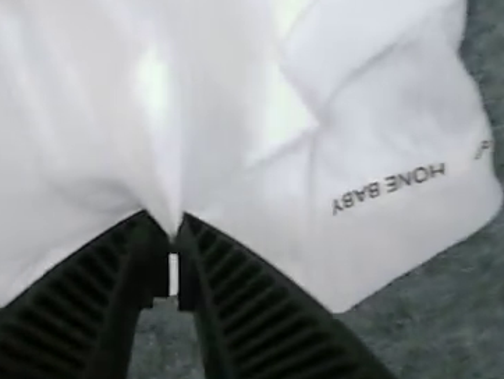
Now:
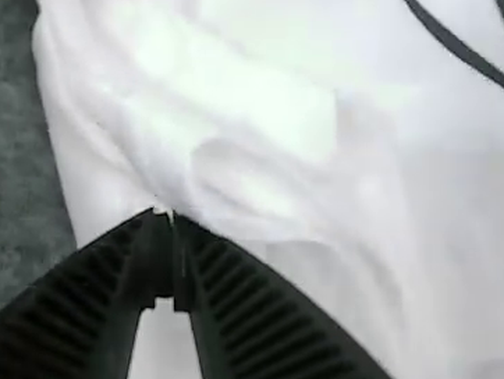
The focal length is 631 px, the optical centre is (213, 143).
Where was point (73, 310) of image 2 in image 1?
on the gripper
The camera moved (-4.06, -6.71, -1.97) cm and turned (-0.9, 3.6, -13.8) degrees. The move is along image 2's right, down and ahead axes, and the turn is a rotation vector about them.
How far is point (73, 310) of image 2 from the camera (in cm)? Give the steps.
Match in image 1: it moves with the camera, so can't triangulate
Depth: about 10.0 cm
